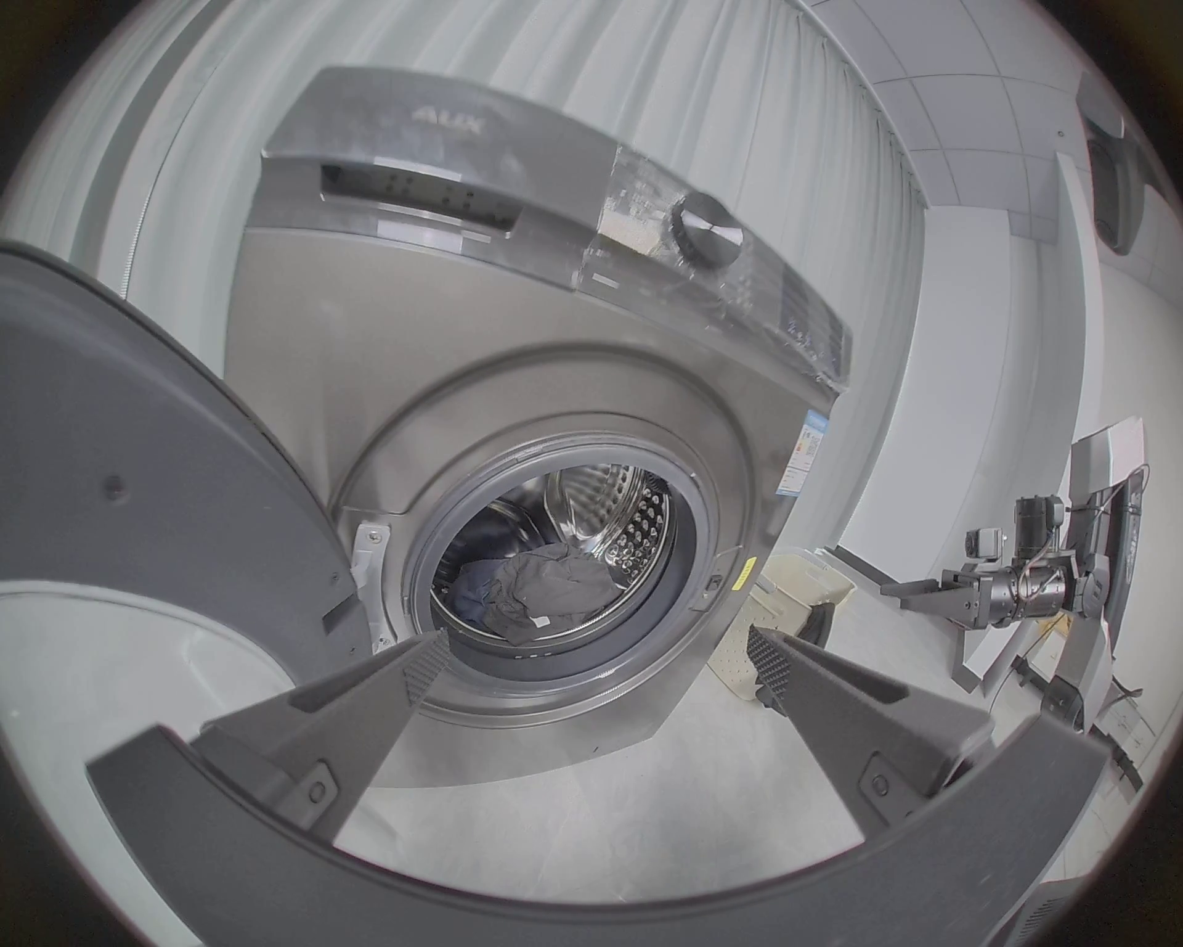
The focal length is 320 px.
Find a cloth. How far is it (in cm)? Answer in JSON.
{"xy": [548, 590], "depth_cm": 41.7}
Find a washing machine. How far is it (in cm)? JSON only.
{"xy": [499, 333], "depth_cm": 18.0}
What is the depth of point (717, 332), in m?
0.235
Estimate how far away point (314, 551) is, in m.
0.128
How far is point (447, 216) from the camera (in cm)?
13.9
